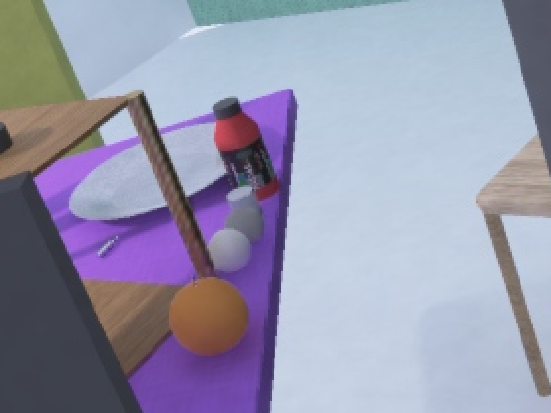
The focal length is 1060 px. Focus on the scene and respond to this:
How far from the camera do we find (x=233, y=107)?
3.802 feet

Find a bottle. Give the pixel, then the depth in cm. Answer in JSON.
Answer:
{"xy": [243, 150], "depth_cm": 116.7}

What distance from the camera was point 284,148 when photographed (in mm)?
1308

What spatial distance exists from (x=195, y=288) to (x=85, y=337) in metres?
0.39

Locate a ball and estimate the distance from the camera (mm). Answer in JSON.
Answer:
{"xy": [229, 250], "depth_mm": 1039}

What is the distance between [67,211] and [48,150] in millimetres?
475

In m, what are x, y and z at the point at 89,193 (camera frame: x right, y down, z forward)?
(-0.237, -0.016, 1.350)

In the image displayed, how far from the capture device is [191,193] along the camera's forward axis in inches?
48.04

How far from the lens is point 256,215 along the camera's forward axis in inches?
42.93

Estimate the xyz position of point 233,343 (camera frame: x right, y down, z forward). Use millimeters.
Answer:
(-36, 117, 918)

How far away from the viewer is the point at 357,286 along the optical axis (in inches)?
112.72

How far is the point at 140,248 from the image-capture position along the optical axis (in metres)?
1.18

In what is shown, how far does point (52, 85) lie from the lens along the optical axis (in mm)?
2699

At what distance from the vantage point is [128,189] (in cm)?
134.4

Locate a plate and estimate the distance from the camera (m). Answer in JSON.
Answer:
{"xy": [136, 183], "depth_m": 1.353}

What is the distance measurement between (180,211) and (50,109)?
162 mm
